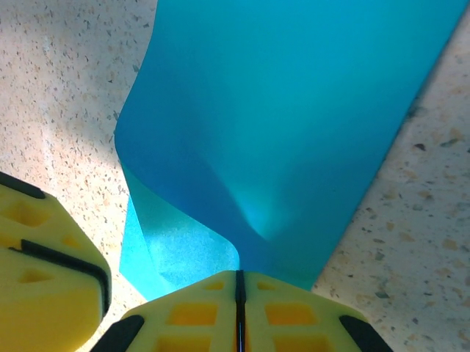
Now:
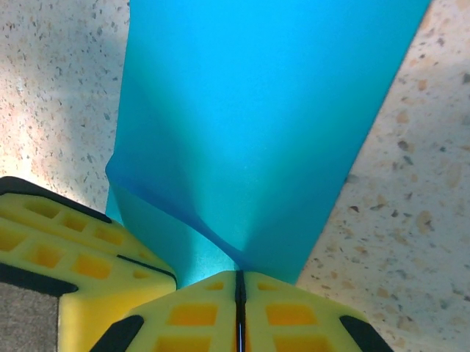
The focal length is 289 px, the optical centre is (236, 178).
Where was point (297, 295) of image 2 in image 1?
on the gripper
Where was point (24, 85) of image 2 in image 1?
[50, 44]
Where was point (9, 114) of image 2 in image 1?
[35, 77]
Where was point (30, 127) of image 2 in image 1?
[55, 89]
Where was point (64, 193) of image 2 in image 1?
[89, 156]
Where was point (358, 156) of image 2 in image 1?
[429, 84]
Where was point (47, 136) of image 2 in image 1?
[72, 97]
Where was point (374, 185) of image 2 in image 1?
[447, 117]
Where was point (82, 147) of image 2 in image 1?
[109, 104]
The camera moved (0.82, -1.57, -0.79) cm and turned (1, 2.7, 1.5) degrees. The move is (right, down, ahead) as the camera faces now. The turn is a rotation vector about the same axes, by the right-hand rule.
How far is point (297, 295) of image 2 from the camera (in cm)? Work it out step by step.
Same point in image 1: it moves with the camera, so can't triangulate
Depth by eye ~ 7.1 cm
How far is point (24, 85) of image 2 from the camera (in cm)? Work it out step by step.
Same point in image 1: (50, 44)
Lens distortion: small
Corrected for the turn = (50, 44) rotated by (-1, -2.7, -1.5) degrees = (28, 51)
Parallax in y = 51 - 85 = -34 px
Pixels from centre = 51 - 178 = -127 px
Depth = (focal length * move down - pixels from centre * move ahead) / parallax = (289 * (-1.57) - (-127) * (-0.79)) / (-34) = (-453.73 - 100.33) / (-34) = -554.06 / (-34) = 16.3 cm
